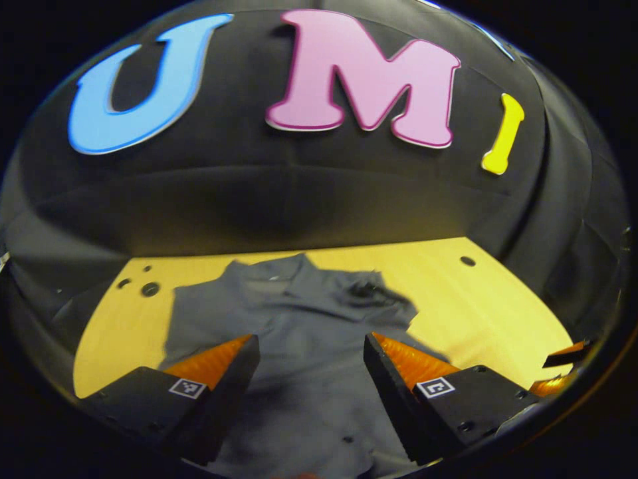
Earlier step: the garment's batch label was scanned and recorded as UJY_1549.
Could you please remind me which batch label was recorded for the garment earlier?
The recorded batch label was UJY_1549.
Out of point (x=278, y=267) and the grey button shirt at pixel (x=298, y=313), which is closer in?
the grey button shirt at pixel (x=298, y=313)
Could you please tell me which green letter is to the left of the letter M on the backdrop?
The letter to the left of the M is a blue U, not a green one.
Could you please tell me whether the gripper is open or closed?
It is open.
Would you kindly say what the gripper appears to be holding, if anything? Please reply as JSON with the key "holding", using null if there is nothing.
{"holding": null}
